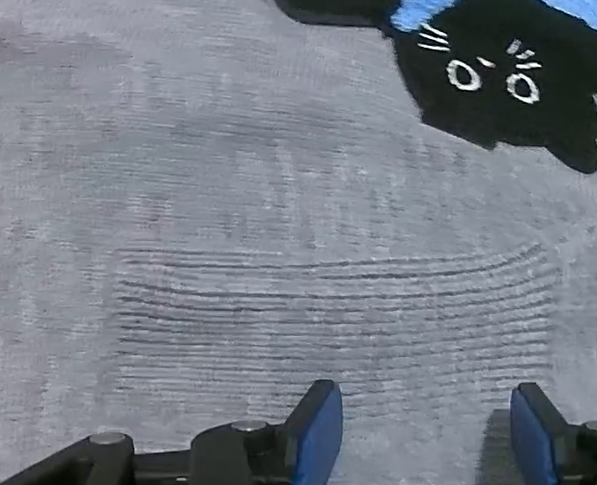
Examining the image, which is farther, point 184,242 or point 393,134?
point 393,134

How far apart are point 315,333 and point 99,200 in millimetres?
76

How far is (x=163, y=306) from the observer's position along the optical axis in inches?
7.05

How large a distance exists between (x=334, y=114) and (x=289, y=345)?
3.37 inches

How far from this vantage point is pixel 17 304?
169mm

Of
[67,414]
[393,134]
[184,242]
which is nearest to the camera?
[67,414]

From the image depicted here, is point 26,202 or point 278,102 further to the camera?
point 278,102

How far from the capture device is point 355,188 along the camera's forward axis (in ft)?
0.693

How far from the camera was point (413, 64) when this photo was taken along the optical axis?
244 mm

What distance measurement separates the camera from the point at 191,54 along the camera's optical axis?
0.220m

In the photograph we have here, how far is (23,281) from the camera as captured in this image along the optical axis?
172mm

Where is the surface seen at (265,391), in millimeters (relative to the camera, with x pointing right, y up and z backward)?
(-10, -41, -175)

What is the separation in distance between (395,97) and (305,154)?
47 millimetres

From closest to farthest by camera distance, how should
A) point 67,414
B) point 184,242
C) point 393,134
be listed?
point 67,414 < point 184,242 < point 393,134

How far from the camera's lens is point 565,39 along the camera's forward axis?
0.897ft

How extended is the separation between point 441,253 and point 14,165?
138 millimetres

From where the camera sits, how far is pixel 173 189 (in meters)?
0.196

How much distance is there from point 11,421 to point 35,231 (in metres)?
0.055

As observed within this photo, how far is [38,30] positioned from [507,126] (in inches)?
7.15

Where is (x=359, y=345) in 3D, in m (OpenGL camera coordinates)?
(0.017, -0.030, -0.184)

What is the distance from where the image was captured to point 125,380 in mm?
169

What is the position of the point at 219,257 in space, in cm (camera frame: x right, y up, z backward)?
(-2.3, -0.4, -18.8)

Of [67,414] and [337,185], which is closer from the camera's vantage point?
[67,414]
